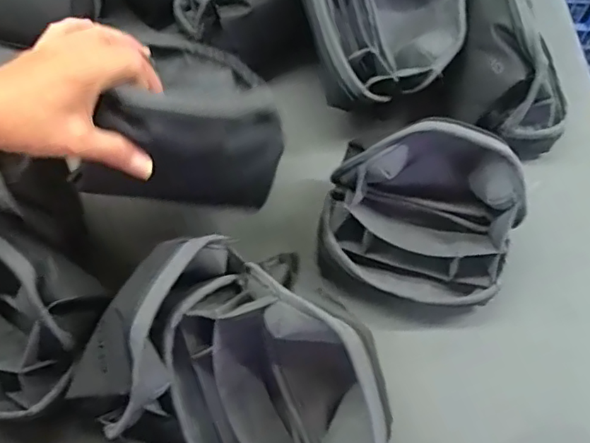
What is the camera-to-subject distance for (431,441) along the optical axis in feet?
1.63

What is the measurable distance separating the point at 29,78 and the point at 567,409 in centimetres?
48.3

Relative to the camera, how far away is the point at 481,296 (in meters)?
0.48

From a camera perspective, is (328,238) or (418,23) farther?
(418,23)

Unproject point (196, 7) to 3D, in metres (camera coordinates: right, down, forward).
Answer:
(-0.110, -0.237, 0.601)

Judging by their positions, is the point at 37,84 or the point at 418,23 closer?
the point at 37,84

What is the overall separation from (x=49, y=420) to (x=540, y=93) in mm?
546

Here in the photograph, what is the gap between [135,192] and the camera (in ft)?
1.34

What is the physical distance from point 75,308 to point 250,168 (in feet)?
0.57

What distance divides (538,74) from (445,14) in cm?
11.8

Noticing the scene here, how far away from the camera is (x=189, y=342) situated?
0.40 meters

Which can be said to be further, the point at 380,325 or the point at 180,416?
the point at 380,325

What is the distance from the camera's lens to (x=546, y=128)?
1.882ft

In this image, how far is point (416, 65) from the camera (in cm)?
56.3

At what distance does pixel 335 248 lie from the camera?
1.628 feet

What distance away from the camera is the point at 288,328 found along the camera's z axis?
343 millimetres

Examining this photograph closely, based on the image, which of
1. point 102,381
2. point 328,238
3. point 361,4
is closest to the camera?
point 102,381

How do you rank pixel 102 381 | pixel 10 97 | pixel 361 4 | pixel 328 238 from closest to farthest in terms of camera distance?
pixel 10 97, pixel 102 381, pixel 328 238, pixel 361 4

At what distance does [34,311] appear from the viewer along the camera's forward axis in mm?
382

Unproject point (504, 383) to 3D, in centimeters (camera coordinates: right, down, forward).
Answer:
(18.4, 14.2, 49.2)

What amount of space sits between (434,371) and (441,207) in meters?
0.15

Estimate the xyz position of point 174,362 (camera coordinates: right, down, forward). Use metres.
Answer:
(-0.088, 0.103, 0.395)

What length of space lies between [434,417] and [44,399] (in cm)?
33.3
